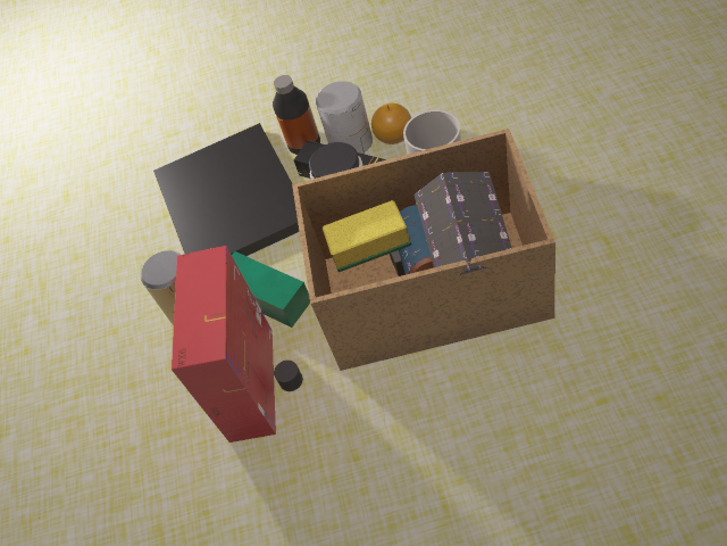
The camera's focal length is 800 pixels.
| nearer of the point at (192, 232) and the cap at (287, 375) | the cap at (287, 375) |
| distant one of the point at (309, 348), the point at (14, 94) | the point at (14, 94) |
| true distance the bottle at (293, 114) to the point at (387, 258) | 1.0 feet |
| 3D dist the cap at (287, 375) to the box at (230, 195) | 1.2 feet |
| distance the point at (192, 232) to the point at (14, 94) | 2.0 feet |
| deeper object, the point at (409, 312) vs the box at (230, 195) | the box at (230, 195) |
| additional distance the point at (347, 77) beyond the point at (395, 269) | 0.9 feet |
